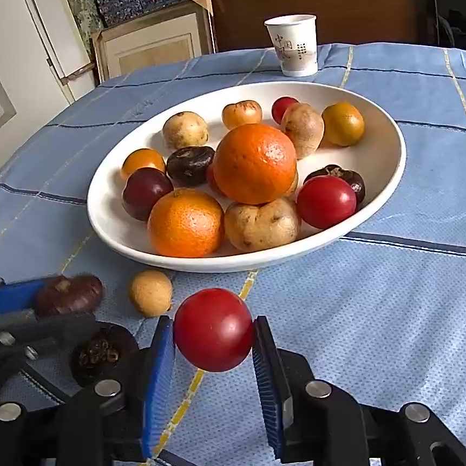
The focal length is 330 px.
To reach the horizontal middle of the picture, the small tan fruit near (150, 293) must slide right.
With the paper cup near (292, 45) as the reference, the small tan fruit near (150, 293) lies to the left in the picture.
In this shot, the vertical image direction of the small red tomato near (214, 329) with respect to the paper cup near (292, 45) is down.
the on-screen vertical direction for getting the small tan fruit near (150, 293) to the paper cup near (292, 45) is up
